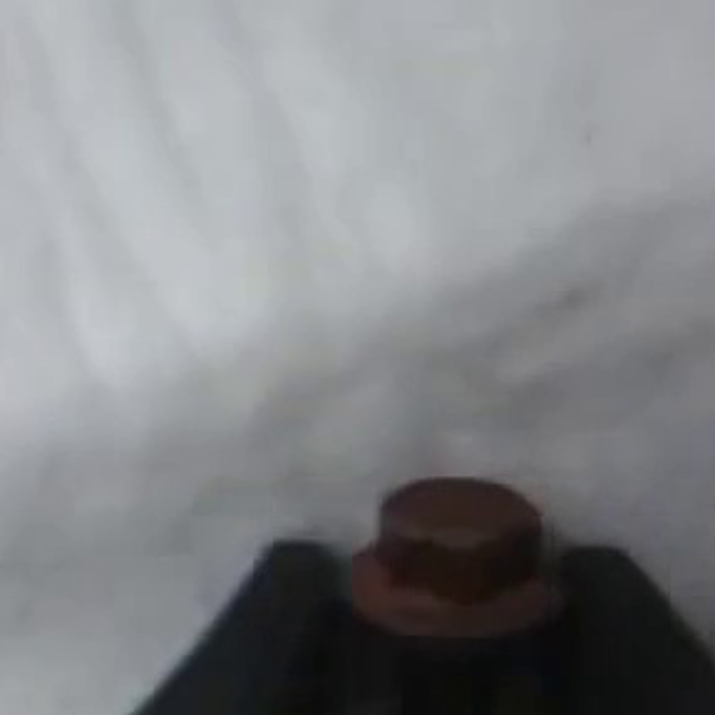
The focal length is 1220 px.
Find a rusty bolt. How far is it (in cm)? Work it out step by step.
Pixel: (450, 569)
Endpoints: (358, 558), (542, 558)
Apparent size = 542 - 358 = 184 px
Real size: about 1.7 cm
Distance from the camera = focal length * real size / apparent size = 1220 * 1.7 / 184 = 11.3 cm
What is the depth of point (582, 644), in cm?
10.0
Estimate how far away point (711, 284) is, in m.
0.117
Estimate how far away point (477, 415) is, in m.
0.120
